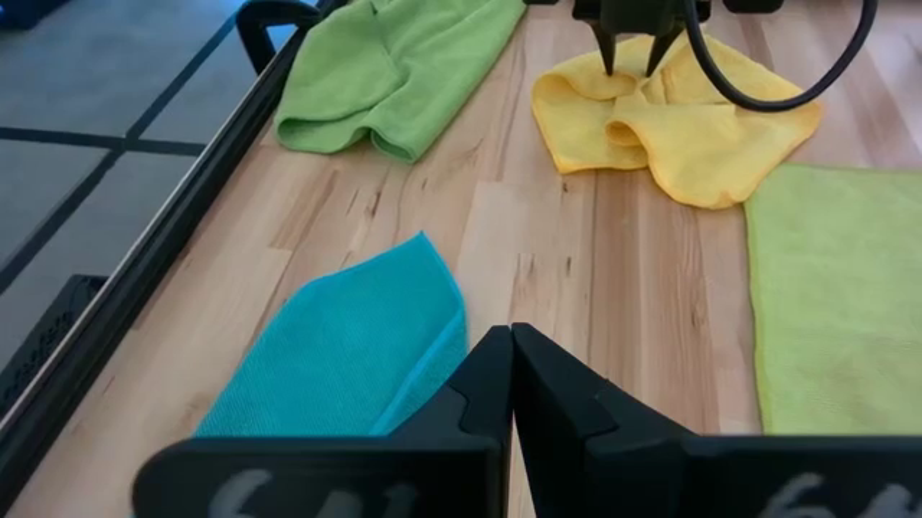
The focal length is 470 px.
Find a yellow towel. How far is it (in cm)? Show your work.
Location: (625, 121)
Opposite edges: (537, 83), (796, 146)
Size in the image = sqrt((796 - 537)^2 + (146 - 83)^2) = 267 px
Actual size: about 22.6 cm
Depth = focal length * actual size / size in the image = 470 * 22.6 / 267 = 39.8 cm
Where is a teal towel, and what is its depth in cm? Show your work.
Location: (360, 347)
Opposite edges: (201, 422), (463, 307)
Size in the image = sqrt((463 - 201)^2 + (422 - 307)^2) = 286 px
Actual size: about 17.6 cm
Depth = focal length * actual size / size in the image = 470 * 17.6 / 286 = 28.9 cm
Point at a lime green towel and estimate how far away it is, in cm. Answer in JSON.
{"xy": [833, 217], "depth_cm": 34.3}
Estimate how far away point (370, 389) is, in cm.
29.1
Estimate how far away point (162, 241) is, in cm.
36.0
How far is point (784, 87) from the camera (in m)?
0.41
